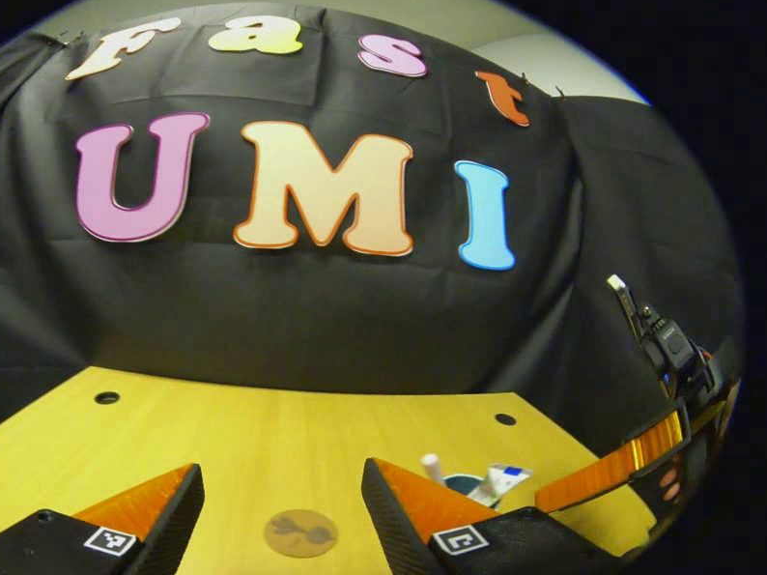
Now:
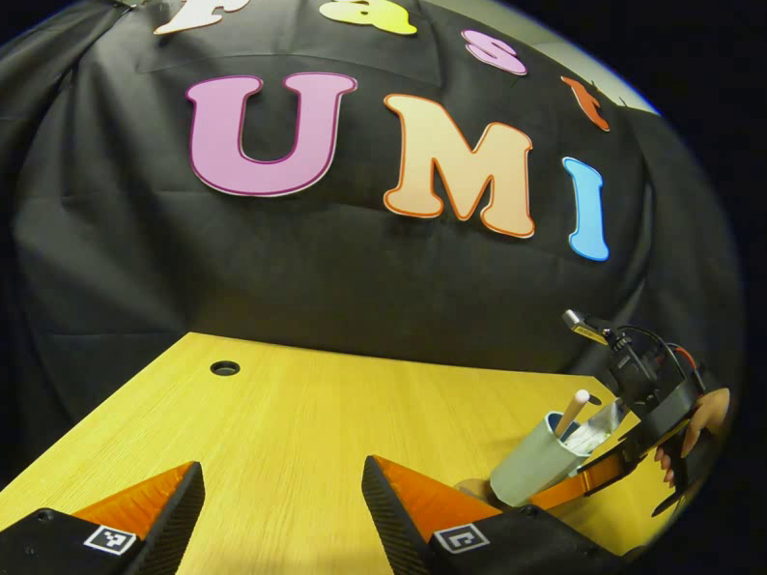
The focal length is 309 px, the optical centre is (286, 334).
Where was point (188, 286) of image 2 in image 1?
[83, 325]
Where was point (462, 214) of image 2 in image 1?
[320, 239]
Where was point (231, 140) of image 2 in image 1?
[105, 189]
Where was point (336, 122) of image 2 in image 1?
[188, 163]
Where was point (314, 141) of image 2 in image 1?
[169, 185]
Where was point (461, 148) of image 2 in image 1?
[321, 169]
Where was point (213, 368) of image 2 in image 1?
[97, 398]
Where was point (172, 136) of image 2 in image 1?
[64, 186]
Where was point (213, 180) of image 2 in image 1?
[92, 228]
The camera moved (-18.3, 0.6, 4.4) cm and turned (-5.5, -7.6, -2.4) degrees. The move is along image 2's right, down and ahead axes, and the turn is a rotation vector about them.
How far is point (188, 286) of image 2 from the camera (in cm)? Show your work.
Match in image 1: (83, 325)
Lens distortion: too large to triangulate
Depth: about 58.1 cm
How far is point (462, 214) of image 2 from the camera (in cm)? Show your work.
Match in image 1: (320, 239)
Lens distortion: too large to triangulate
Depth: about 48.5 cm
